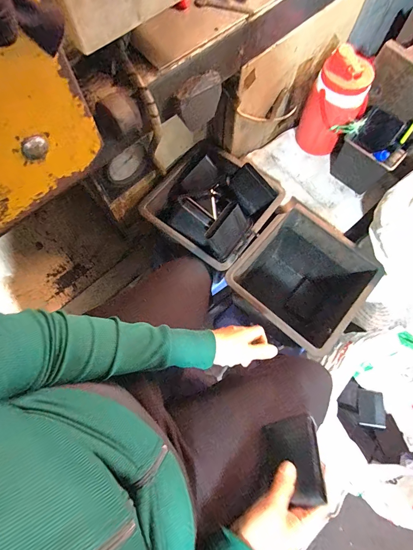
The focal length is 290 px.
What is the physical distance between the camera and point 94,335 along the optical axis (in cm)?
37.7

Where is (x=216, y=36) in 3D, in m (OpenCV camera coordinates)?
(0.016, -0.366, 0.449)

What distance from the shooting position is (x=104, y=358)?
37.5cm

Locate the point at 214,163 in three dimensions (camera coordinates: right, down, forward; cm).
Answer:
(2.0, -27.7, 72.9)

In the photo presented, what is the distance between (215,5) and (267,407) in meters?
0.643

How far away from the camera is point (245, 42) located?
50.0 centimetres

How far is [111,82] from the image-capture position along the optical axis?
0.411m

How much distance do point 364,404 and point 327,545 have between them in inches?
17.24

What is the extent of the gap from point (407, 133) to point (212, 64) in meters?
0.488

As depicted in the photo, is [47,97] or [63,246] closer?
[47,97]

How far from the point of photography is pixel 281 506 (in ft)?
1.115

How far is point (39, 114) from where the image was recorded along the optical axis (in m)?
0.296

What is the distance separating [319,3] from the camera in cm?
55.8

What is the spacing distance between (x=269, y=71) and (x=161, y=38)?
26.9 cm

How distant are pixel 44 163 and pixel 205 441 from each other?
44.2cm

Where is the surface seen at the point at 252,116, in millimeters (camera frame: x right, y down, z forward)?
(108, -369, 682)

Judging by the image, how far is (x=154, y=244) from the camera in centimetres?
90.3

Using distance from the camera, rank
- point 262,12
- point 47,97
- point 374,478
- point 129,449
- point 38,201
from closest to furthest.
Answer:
point 47,97, point 129,449, point 38,201, point 262,12, point 374,478

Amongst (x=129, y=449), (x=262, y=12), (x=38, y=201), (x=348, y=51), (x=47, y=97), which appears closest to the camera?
(x=47, y=97)

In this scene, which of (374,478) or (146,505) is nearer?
(146,505)

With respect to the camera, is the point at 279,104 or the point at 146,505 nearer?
the point at 146,505

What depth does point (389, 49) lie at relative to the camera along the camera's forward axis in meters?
0.618

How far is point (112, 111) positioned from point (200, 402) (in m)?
0.459
